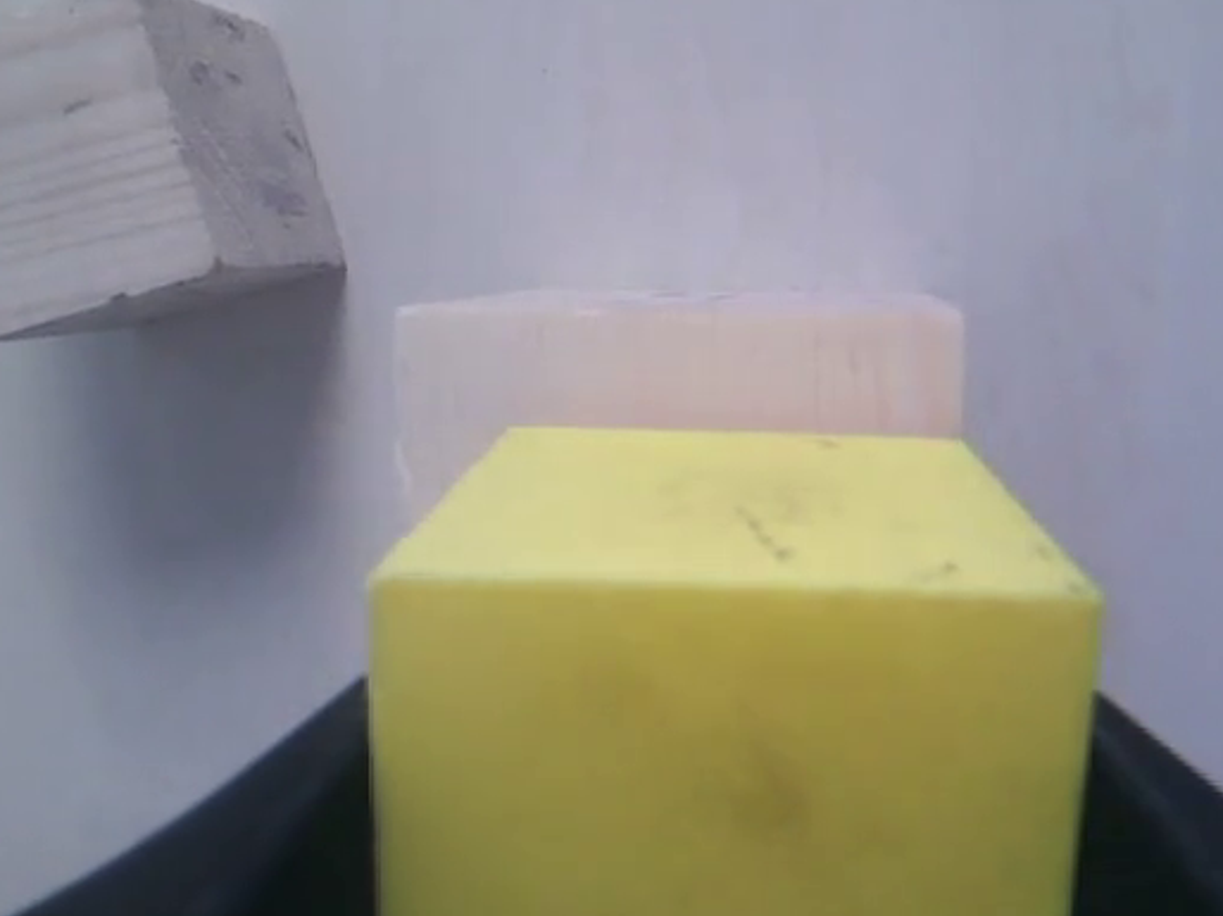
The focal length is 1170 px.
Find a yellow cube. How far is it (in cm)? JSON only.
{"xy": [731, 764], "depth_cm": 8.9}
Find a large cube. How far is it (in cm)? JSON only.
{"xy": [679, 369], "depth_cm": 15.7}
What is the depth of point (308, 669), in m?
0.255
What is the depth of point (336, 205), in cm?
23.8
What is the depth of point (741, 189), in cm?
23.0
